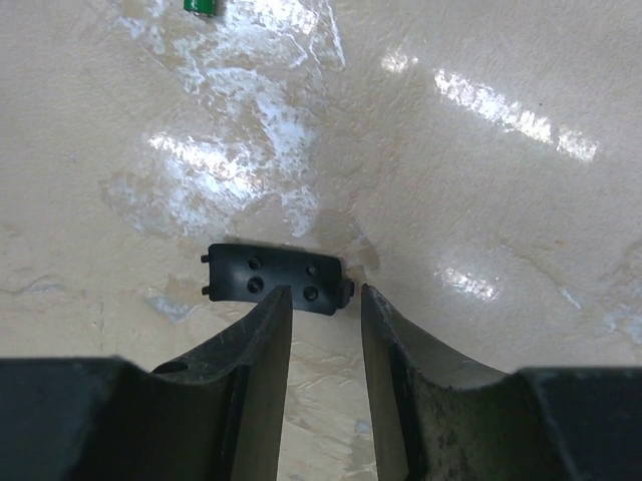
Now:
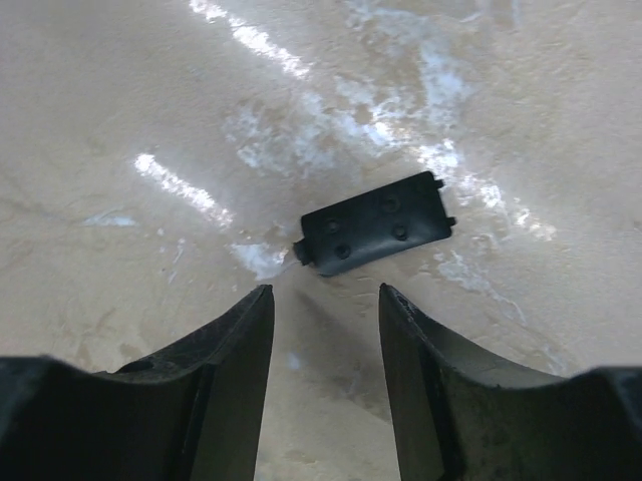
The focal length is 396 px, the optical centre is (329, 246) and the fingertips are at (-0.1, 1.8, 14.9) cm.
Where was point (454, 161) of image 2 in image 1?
[313, 204]
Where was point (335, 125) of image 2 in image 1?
[199, 185]
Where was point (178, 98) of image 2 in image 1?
[63, 179]
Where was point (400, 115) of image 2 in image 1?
[254, 168]
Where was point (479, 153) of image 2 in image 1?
[335, 193]
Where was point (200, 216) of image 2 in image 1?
[111, 277]
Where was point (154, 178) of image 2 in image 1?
[65, 249]
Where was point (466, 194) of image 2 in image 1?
[332, 233]
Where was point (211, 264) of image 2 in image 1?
[130, 314]
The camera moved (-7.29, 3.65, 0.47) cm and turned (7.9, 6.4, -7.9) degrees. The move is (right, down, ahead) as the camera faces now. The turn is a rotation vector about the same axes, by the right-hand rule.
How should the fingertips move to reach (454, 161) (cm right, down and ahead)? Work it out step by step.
In image 1: (313, 204)
Lens distortion: small
With the camera's turn undone = (313, 204) rotated by (-7.9, -6.4, 7.9) degrees = (271, 254)
Shift in x = 271 - 454 = -183 px
Pixels from centre = 271 - 329 = -58 px
Depth = (focal length × move right - pixels from centre × move ahead) / shift = (396 × (-7.29) - (-58) × 0.47) / (-183) = (-2886.84 - (-27.26)) / (-183) = -2859.58 / (-183) = 15.6 cm
Right of the camera = (x - centre x) × depth / focal length = (454 - 329) × 15.6 / 396 = 4.9 cm
Down from the camera = (y - centre y) × depth / focal length = (161 - 246) × 15.6 / 396 = -3.3 cm
Offset = (right, down, depth) - fingertips = (4.9, -3.3, 15.6) - (-0.1, 1.8, 14.9) = (5.0, -5.1, 0.7) cm
Between the fingers? no
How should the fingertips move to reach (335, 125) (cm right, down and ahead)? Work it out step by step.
In image 1: (199, 185)
Lens distortion: small
With the camera's turn undone = (199, 185) rotated by (-7.9, -6.4, 7.9) degrees = (157, 218)
Shift in x = 157 - 335 = -178 px
Pixels from centre = 157 - 329 = -172 px
Depth = (focal length × move right - pixels from centre × move ahead) / shift = (396 × (-7.29) - (-172) × 0.47) / (-178) = (-2886.84 - (-80.84)) / (-178) = -2806 / (-178) = 15.8 cm
Right of the camera = (x - centre x) × depth / focal length = (335 - 329) × 15.8 / 396 = 0.2 cm
Down from the camera = (y - centre y) × depth / focal length = (125 - 246) × 15.8 / 396 = -4.8 cm
Offset = (right, down, depth) - fingertips = (0.2, -4.8, 15.8) - (-0.1, 1.8, 14.9) = (0.3, -6.6, 0.9) cm
Between the fingers? no
